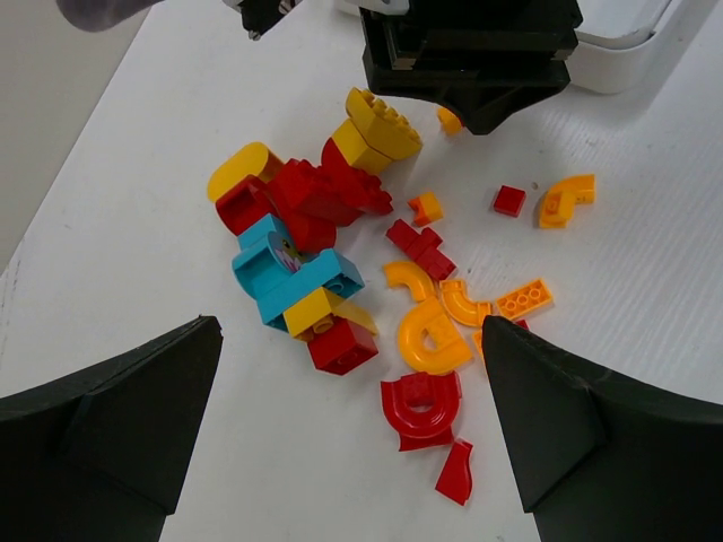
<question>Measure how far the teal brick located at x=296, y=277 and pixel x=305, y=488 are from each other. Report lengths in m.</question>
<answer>0.153 m.</answer>
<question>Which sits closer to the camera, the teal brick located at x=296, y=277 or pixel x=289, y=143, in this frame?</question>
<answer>The teal brick located at x=296, y=277.</answer>
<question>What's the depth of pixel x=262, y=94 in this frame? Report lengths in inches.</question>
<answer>16.0 in.</answer>
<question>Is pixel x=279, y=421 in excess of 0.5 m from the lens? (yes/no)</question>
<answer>No.</answer>
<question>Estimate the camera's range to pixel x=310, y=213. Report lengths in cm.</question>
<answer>30.3 cm.</answer>
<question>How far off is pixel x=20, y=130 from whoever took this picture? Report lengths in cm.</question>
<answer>45.9 cm.</answer>
